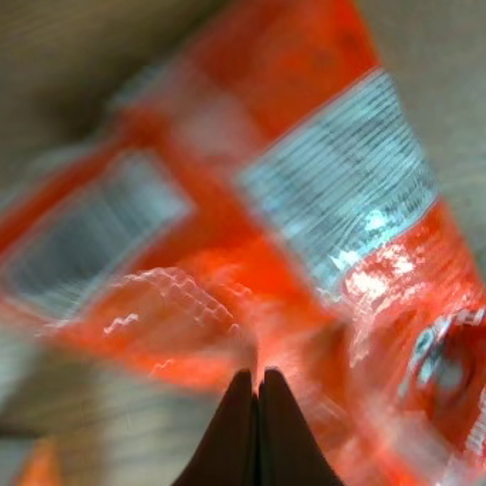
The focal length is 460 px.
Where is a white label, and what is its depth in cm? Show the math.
Location: (338, 188)
Opposite edges: (280, 236), (411, 131)
Span in pixels = √((411 − 280)² + (236 − 131)²) = 168 px
Real span ≈ 3.6 cm
Distance = focal length × real span ÷ span in pixels = 460 × 3.6 ÷ 168 = 9.9 cm
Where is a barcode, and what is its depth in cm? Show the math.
Location: (64, 265)
Opposite edges: (25, 302), (164, 174)
Span in pixels = √((164 − 25)² + (302 − 174)²) = 189 px
Real span ≈ 3.9 cm
Distance = focal length × real span ÷ span in pixels = 460 × 3.9 ÷ 189 = 9.5 cm
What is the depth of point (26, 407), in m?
0.153
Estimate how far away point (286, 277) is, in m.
0.096
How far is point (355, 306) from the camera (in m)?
0.101
